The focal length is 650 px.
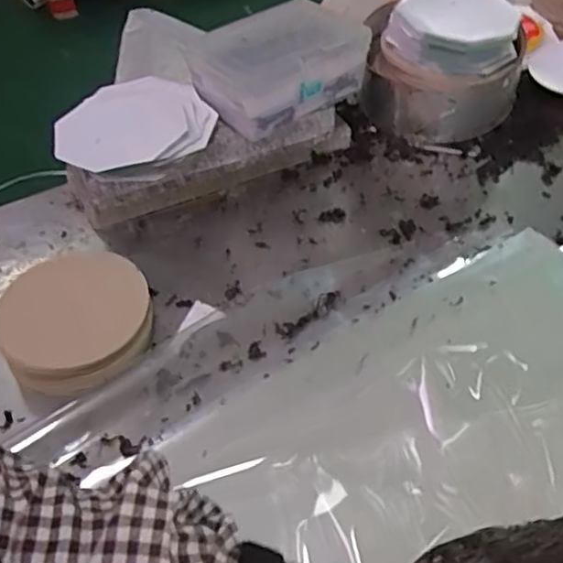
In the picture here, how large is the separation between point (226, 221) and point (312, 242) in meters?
0.100

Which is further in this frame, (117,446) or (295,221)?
(295,221)

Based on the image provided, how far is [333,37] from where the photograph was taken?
68.3 cm

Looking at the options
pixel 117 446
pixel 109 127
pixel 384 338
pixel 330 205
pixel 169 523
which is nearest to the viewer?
pixel 169 523

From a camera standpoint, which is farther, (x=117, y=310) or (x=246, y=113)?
(x=246, y=113)

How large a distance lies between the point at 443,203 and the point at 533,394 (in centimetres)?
25.4

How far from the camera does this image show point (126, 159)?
0.636 metres

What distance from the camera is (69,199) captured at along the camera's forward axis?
2.449 ft

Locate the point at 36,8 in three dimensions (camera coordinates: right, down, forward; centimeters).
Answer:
(-86.0, -95.6, 223.1)

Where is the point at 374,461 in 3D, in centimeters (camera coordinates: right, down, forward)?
(8.0, 15.5, 56.6)

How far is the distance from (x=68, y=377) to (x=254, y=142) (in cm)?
32.6

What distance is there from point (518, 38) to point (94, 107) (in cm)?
49.7

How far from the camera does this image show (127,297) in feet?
1.934

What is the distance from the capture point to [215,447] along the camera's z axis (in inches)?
21.04

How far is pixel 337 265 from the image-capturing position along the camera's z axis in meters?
0.690

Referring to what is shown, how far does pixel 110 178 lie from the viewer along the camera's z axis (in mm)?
659

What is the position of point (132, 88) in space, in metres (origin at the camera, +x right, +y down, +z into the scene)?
(-0.170, -0.220, 0.731)

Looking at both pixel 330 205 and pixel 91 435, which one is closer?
pixel 91 435

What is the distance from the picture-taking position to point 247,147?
28.60 inches

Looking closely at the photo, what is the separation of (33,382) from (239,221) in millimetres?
282

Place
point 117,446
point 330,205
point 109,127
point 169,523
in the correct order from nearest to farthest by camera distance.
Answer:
1. point 169,523
2. point 117,446
3. point 109,127
4. point 330,205

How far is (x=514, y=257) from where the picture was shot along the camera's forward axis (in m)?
0.683

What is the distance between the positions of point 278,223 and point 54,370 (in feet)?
0.974
